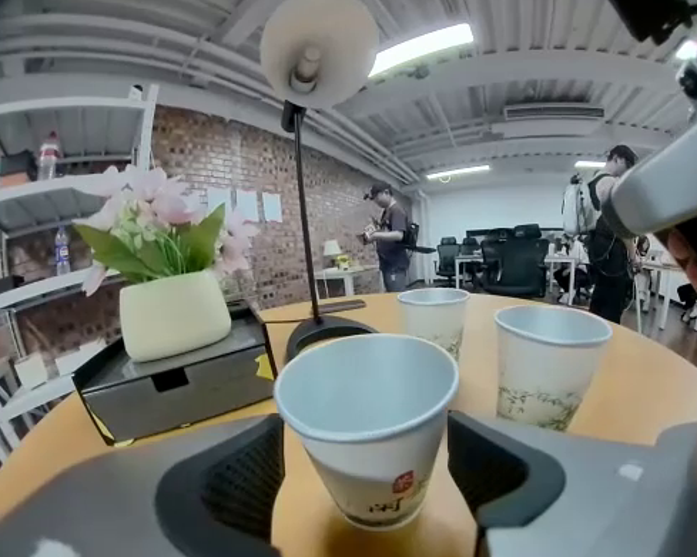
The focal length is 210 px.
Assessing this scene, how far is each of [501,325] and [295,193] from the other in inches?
99.31

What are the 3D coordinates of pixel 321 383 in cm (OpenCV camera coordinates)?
(-1.6, 5.8, 11.0)

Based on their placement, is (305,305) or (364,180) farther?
(364,180)

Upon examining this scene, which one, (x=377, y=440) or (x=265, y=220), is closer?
(x=377, y=440)

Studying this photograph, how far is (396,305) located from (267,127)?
2418 mm

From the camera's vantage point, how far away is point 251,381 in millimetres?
180

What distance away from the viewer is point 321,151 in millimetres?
2674

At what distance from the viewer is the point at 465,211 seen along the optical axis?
4.27m

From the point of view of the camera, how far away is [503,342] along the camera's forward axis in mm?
104

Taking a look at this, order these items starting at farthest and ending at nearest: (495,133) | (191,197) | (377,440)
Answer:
(495,133), (191,197), (377,440)

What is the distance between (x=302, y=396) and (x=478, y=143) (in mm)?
4076

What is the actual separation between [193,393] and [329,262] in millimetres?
2609

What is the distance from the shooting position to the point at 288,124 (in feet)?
1.34

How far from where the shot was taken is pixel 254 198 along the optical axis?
1.92 meters

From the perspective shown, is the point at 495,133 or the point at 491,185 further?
the point at 491,185

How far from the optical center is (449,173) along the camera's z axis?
3.54 m

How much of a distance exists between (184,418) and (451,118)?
3920mm

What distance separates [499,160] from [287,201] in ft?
14.05

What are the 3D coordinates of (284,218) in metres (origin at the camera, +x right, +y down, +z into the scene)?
(-0.663, -0.627, 2.196)

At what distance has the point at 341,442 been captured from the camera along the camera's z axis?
0.07 metres

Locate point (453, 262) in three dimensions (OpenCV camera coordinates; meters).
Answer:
(2.025, -0.344, 3.882)

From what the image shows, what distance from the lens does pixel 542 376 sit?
80mm

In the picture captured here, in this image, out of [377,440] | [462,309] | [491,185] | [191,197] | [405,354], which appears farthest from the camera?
[491,185]
